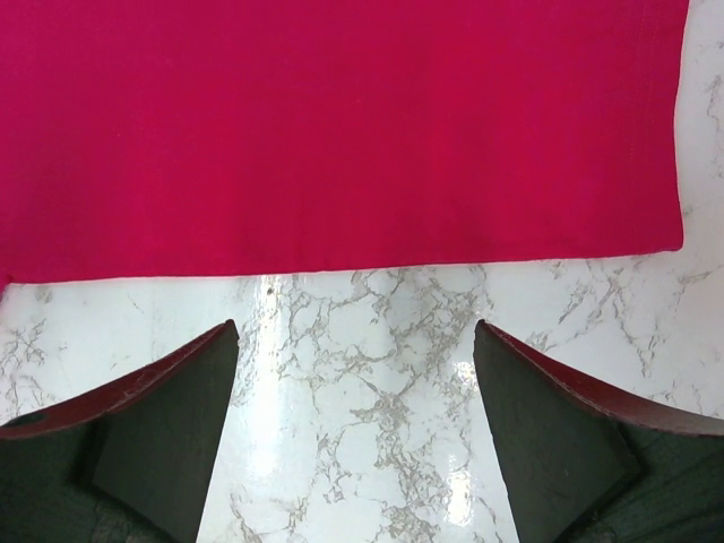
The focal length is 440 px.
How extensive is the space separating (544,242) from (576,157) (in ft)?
0.162

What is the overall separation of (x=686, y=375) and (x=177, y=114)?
32.9 centimetres

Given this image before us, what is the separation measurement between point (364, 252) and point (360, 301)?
29mm

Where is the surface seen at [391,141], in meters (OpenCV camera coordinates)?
(0.019, -0.075, 0.255)

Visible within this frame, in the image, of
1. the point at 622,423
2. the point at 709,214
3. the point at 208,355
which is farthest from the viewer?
the point at 709,214

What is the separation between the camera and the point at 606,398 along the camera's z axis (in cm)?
8.4

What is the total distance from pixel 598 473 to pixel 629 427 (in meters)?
0.012

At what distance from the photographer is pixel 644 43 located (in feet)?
0.774

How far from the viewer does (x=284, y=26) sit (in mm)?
262

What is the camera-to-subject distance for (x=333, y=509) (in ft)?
0.865

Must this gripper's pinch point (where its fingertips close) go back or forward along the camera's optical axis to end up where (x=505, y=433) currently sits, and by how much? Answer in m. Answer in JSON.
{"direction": "back", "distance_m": 0.030}

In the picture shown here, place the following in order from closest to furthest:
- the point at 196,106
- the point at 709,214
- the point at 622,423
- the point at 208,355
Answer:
the point at 622,423
the point at 208,355
the point at 709,214
the point at 196,106

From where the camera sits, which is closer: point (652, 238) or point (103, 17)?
point (652, 238)

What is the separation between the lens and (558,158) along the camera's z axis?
0.242 m

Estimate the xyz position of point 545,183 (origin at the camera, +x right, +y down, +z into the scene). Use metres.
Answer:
(0.103, -0.049, 0.244)

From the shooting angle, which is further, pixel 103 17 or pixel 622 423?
pixel 103 17

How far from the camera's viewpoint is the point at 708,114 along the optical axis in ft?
0.764

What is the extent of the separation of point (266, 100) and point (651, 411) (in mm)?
250

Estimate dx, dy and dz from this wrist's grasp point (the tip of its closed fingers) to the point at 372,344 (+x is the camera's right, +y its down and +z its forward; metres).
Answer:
(0.010, 0.021, 0.110)

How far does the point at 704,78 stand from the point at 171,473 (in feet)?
0.989

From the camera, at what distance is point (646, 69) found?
23.6 cm

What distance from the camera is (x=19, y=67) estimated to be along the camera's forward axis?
0.284 metres

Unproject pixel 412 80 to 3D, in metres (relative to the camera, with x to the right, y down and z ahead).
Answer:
(0.030, -0.110, 0.252)

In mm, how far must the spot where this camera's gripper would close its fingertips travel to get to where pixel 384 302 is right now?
110

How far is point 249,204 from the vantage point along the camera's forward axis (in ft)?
0.873

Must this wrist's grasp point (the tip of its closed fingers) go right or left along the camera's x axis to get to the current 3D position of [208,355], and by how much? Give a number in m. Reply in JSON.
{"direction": "left", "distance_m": 0.039}

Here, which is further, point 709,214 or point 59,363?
point 59,363
